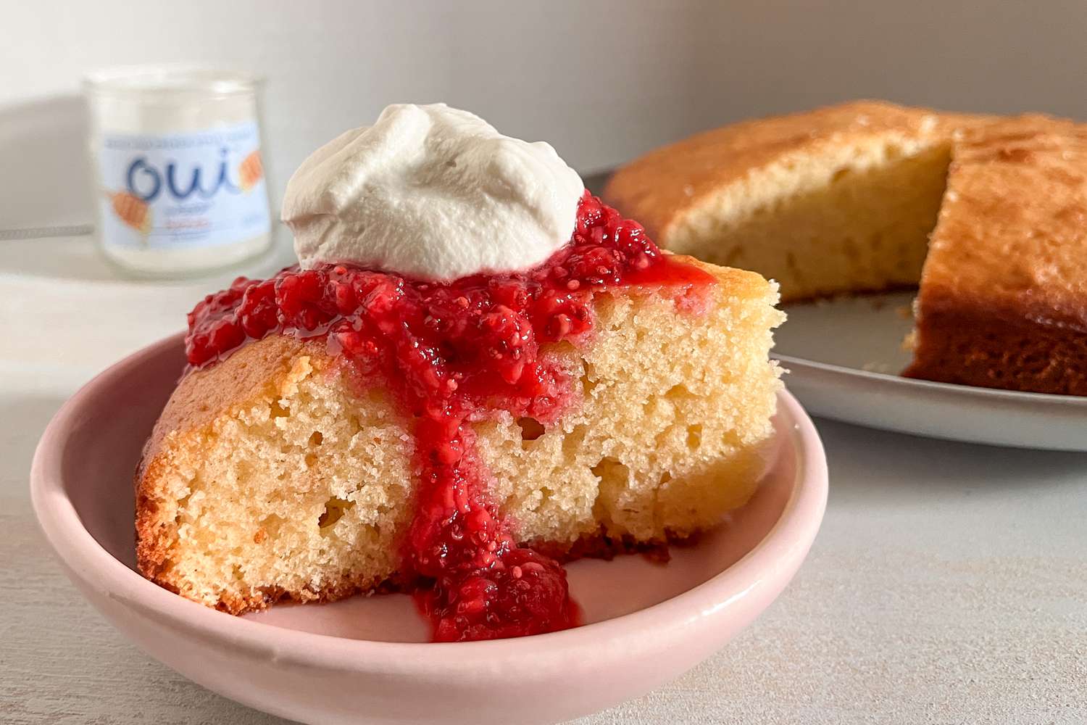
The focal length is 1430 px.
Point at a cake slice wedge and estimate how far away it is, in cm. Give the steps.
Position in the image: (353, 472)
Endpoints: (136, 520), (780, 385)
Apparent size = √((780 - 136)² + (520 - 385)²) = 658 px
True size ≈ 12.0 cm
Depth = focal length · true size / apparent size = 1430 · 12.0 / 658 = 26.1 cm
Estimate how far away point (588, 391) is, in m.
0.264
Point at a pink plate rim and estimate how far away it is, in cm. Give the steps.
Position in the image: (411, 655)
Endpoints: (52, 547), (797, 563)
Apparent size = √((797 - 52)² + (563 - 547)²) = 745 px
True size ≈ 11.6 cm
Depth = focal length · true size / apparent size = 1430 · 11.6 / 745 = 22.3 cm
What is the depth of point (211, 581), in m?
0.249
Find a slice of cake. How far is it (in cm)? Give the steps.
Position in the image: (454, 389)
Endpoints: (140, 472), (775, 311)
Apparent size = √((775 - 140)² + (472 - 311)²) = 655 px
True size ≈ 11.9 cm
Depth = focal length · true size / apparent size = 1430 · 11.9 / 655 = 26.0 cm
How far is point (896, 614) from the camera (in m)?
0.268
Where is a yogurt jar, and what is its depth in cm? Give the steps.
Position in the image: (177, 169)
Endpoints: (156, 67), (199, 273)
Apparent size = √((199 - 156)² + (273 - 67)²) = 210 px
True size ≈ 6.3 cm
Depth = focal length · true size / apparent size = 1430 · 6.3 / 210 = 42.9 cm
